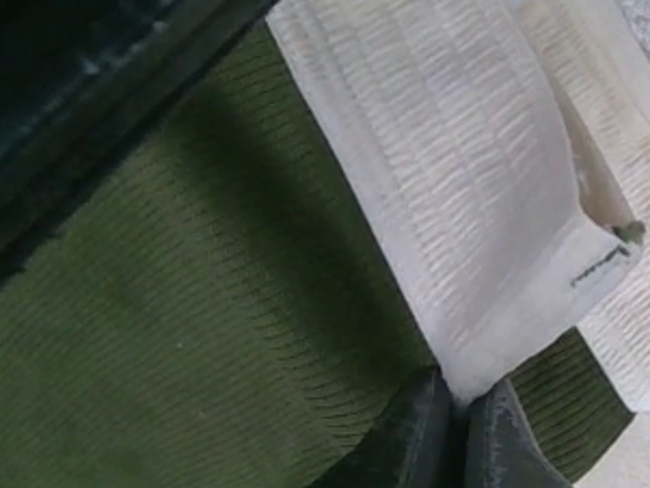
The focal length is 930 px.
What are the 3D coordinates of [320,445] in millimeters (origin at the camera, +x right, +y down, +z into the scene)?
(0, 44, 210)

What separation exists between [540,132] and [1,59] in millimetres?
98

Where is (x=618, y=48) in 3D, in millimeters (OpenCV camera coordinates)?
(57, -38, 174)

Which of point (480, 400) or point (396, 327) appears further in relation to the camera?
point (396, 327)

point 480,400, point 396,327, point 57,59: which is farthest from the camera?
point 396,327

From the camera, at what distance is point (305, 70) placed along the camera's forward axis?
0.155 metres

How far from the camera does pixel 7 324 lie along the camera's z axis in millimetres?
220

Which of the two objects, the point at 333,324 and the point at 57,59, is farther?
the point at 333,324

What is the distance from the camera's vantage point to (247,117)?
0.599 ft

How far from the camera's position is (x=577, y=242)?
121 millimetres

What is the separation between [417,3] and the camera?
5.88 inches

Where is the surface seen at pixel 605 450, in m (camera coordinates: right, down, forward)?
(0.062, 0.046, 0.199)

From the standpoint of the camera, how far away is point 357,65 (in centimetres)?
15.3

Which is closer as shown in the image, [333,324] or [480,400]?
[480,400]

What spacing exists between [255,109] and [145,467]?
0.309 feet

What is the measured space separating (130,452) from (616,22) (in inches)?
5.72

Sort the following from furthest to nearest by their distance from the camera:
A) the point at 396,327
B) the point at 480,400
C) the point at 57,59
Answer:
the point at 396,327 → the point at 480,400 → the point at 57,59

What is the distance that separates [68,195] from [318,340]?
13.0 cm

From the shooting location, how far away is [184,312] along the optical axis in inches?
8.13

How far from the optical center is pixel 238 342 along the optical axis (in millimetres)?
204

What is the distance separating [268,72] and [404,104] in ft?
0.124

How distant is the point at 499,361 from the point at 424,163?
3.5 cm

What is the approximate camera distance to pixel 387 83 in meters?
0.151
